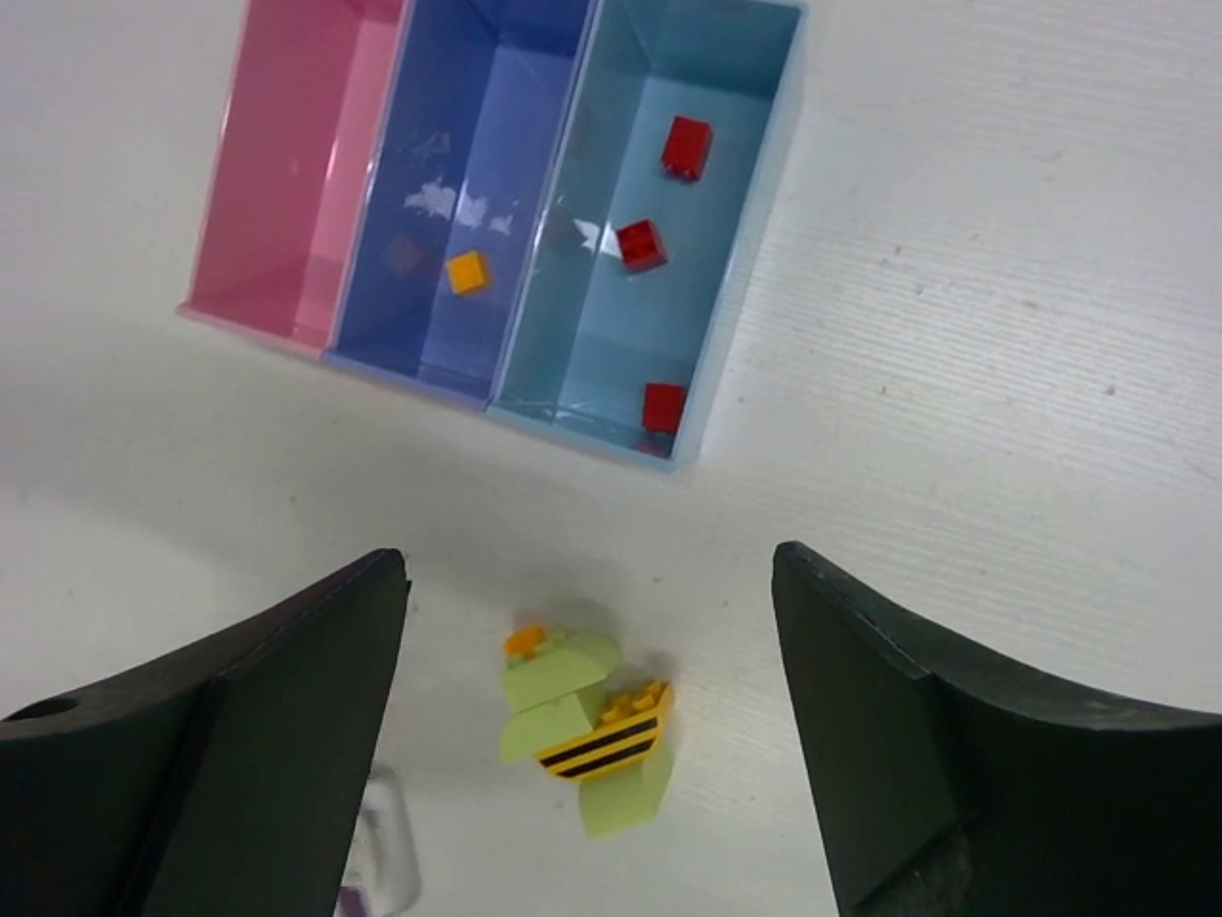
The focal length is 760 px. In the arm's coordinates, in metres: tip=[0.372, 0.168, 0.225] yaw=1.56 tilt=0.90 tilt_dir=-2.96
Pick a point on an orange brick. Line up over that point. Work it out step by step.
Orange brick: at (468, 274)
Where the gripper would land: (710, 505)
Error right in the image ≈ -0.108 m
Error up in the image ≈ 0.109 m
Image right, in the arm's axes = (cos(yaw), sin(yaw)) = (cos(1.56), sin(1.56)) = (0.011, 1.000)
Image up, in the arm's axes = (-sin(yaw), cos(yaw)) = (-1.000, 0.011)
Move = error right × image right + error up × image up = -0.108 × (0.011, 1.000) + 0.109 × (-1.000, 0.011) = (-0.110, -0.107) m
Target = tip + move = (0.372, 0.168) + (-0.110, -0.107) = (0.262, 0.061) m
Length of the move = √((-0.110)² + (-0.107)²) = 0.153 m
Already lined up (within 0.02 m)? 0.153 ≥ 0.02, so no
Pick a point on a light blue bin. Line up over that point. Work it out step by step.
Light blue bin: at (594, 325)
Where the gripper would land: (710, 505)
Error right in the image ≈ -0.051 m
Error up in the image ≈ 0.083 m
Image right, in the arm's axes = (cos(yaw), sin(yaw)) = (cos(1.56), sin(1.56)) = (0.011, 1.000)
Image up, in the arm's axes = (-sin(yaw), cos(yaw)) = (-1.000, 0.011)
Move = error right × image right + error up × image up = -0.051 × (0.011, 1.000) + 0.083 × (-1.000, 0.011) = (-0.084, -0.050) m
Target = tip + move = (0.372, 0.168) + (-0.084, -0.050) = (0.288, 0.118) m
Length of the move = √((-0.084)² + (-0.050)²) = 0.098 m
Already lined up (within 0.02 m)? 0.098 ≥ 0.02, so no
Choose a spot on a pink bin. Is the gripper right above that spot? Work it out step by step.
Pink bin: at (277, 182)
Where the gripper would land: (710, 505)
Error right in the image ≈ -0.192 m
Error up in the image ≈ 0.152 m
Image right, in the arm's axes = (cos(yaw), sin(yaw)) = (cos(1.56), sin(1.56)) = (0.011, 1.000)
Image up, in the arm's axes = (-sin(yaw), cos(yaw)) = (-1.000, 0.011)
Move = error right × image right + error up × image up = -0.192 × (0.011, 1.000) + 0.152 × (-1.000, 0.011) = (-0.154, -0.190) m
Target = tip + move = (0.372, 0.168) + (-0.154, -0.190) = (0.218, -0.022) m
Length of the move = √((-0.154)² + (-0.190)²) = 0.245 m
Lined up (within 0.02 m)? 0.245 ≥ 0.02, so no
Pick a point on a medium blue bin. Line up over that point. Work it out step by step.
Medium blue bin: at (480, 115)
Where the gripper would land: (710, 505)
Error right in the image ≈ -0.103 m
Error up in the image ≈ 0.185 m
Image right, in the arm's axes = (cos(yaw), sin(yaw)) = (cos(1.56), sin(1.56)) = (0.011, 1.000)
Image up, in the arm's axes = (-sin(yaw), cos(yaw)) = (-1.000, 0.011)
Move = error right × image right + error up × image up = -0.103 × (0.011, 1.000) + 0.185 × (-1.000, 0.011) = (-0.186, -0.101) m
Target = tip + move = (0.372, 0.168) + (-0.186, -0.101) = (0.186, 0.067) m
Length of the move = √((-0.186)² + (-0.101)²) = 0.212 m
Already lined up (within 0.02 m)? 0.212 ≥ 0.02, so no
